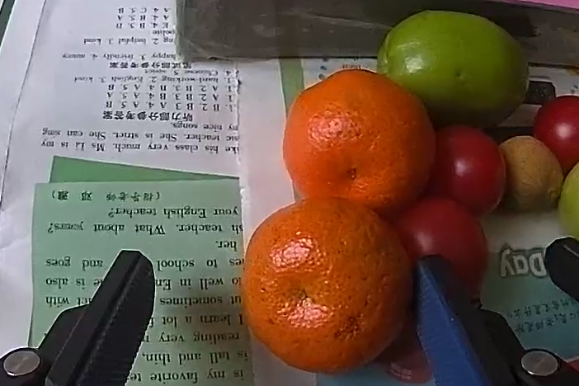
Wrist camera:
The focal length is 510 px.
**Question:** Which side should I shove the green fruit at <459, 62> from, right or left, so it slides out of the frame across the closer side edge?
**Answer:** Left

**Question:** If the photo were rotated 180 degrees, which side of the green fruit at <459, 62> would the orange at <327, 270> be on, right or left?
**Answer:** Right

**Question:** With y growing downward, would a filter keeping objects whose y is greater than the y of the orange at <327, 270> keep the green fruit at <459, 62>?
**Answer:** No

